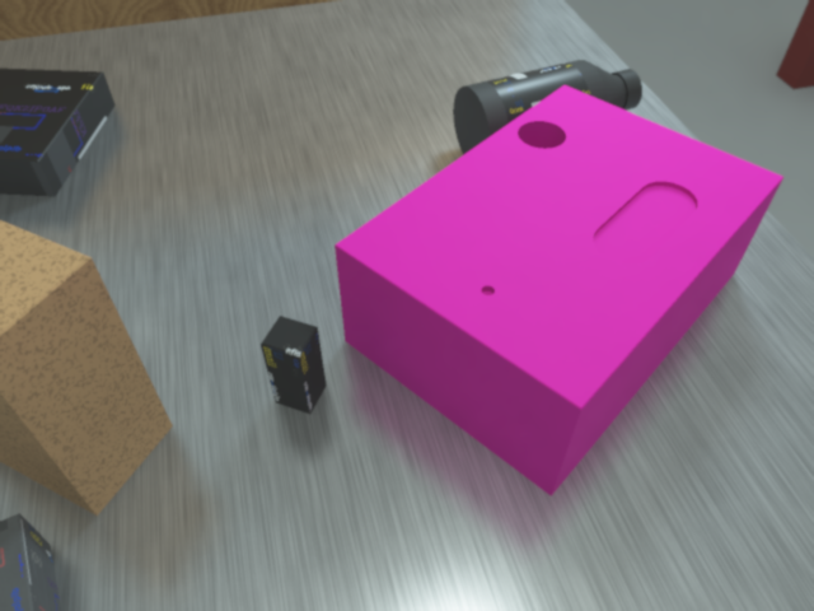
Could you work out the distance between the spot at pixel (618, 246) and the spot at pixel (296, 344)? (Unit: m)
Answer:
0.167
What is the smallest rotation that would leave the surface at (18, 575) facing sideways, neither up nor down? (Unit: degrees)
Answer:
89
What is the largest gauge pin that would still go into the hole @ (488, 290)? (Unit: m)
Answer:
0.006
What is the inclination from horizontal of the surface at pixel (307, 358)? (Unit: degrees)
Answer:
90
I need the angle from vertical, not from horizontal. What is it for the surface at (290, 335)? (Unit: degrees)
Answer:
90
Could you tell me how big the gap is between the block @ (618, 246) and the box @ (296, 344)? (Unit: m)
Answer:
0.029
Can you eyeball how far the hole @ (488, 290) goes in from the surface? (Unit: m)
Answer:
0.004
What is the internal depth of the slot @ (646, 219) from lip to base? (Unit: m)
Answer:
0.003
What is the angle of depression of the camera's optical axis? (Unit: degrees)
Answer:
48
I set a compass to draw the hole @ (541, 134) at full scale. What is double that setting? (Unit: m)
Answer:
0.029
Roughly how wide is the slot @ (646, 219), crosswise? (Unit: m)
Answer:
0.030
